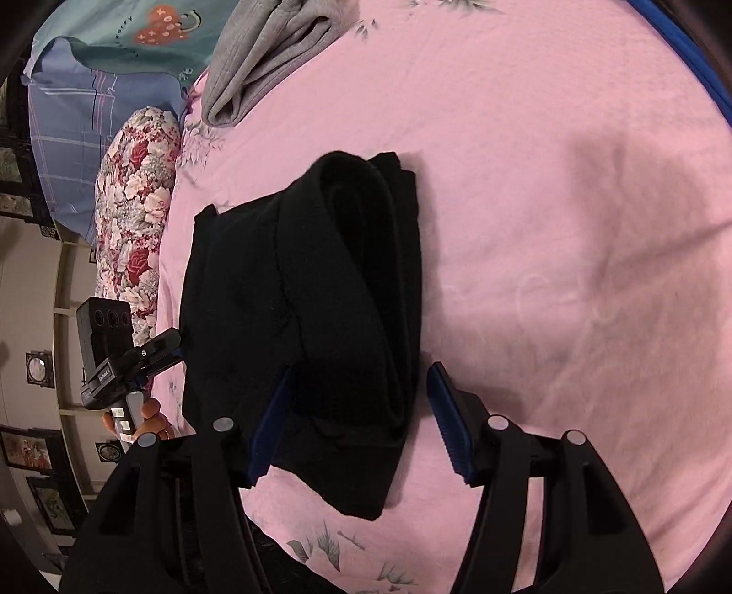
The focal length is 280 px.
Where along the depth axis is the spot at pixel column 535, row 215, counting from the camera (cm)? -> 10.6 cm.
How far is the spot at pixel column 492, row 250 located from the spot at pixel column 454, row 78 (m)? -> 0.120 m.
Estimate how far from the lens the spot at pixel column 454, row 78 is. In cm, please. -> 13.3 cm.
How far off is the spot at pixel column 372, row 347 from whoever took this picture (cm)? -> 11.2 cm.
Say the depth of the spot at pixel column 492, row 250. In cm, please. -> 11.8 cm.
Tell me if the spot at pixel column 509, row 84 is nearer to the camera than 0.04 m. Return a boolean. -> False
